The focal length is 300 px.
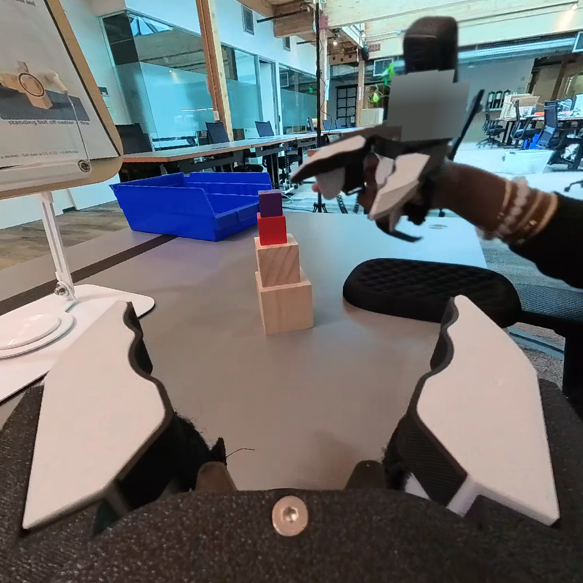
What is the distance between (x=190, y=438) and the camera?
0.201 metres

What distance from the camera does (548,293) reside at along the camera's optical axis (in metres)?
0.416

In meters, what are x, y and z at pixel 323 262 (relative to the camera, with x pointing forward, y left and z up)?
(0.474, -0.050, 0.044)

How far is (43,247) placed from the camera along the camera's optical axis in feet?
9.917

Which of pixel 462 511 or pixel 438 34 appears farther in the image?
pixel 438 34

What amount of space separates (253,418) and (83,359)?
15.2 cm

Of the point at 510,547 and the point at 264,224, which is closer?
the point at 510,547

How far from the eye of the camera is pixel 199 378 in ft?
0.842

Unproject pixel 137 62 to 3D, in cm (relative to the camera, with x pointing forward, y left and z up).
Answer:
(467.8, 229.8, 340.1)

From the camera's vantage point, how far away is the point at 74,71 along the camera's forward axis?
33.3cm

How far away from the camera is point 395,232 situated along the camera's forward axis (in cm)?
56.2

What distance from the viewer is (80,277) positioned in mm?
478

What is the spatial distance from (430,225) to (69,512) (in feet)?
2.198

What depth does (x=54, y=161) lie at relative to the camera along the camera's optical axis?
0.988 feet

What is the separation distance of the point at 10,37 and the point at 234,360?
1.169ft

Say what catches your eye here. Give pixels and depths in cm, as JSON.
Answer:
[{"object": "white stand", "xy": [48, 319], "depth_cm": 33.8}, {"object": "smaller wooden cube", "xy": [278, 261], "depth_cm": 28.3}, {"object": "red cube", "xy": [272, 229], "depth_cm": 27.7}, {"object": "black chair armrest", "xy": [426, 288], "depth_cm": 33.7}, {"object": "instruction sheet", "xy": [9, 62], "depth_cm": 28.2}, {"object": "blue bin", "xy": [188, 205], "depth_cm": 57.9}]

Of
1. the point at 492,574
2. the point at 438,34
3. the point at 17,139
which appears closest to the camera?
the point at 492,574

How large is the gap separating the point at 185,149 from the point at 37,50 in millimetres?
2935
